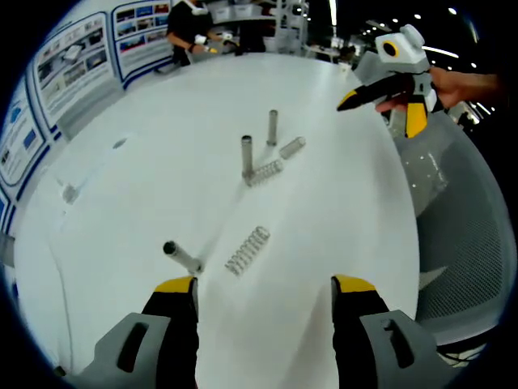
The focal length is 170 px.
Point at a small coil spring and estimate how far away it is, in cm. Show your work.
Pixel: (252, 245)
Edge pixels: (230, 272), (266, 229)
Apparent size = √((266 − 230)² + (272 − 229)²) = 56 px
True size ≈ 5.6 cm
Depth = focal length × true size ÷ apparent size = 170 × 5.6 ÷ 56 = 17.0 cm
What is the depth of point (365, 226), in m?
0.180
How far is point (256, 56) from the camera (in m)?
0.978
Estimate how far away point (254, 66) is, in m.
0.683
